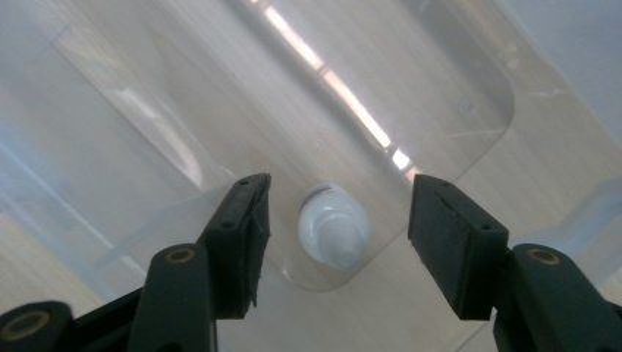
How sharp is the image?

Slightly soft and blurry

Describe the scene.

A black two-fingered gripper is open above a clear plastic bin on a pale wood-grain surface. A small white bottle stands in the bin between the fingers. Light reflects brightly off one of the bin's walls.

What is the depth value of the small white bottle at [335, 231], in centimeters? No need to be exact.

Roughly 13 cm

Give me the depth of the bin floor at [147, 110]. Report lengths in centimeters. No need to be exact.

Roughly 18 cm

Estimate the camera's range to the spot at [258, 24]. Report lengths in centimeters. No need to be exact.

Roughly 18 cm

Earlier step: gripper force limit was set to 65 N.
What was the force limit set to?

65 N

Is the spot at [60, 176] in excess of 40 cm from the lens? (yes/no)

No

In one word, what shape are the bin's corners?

Rounded

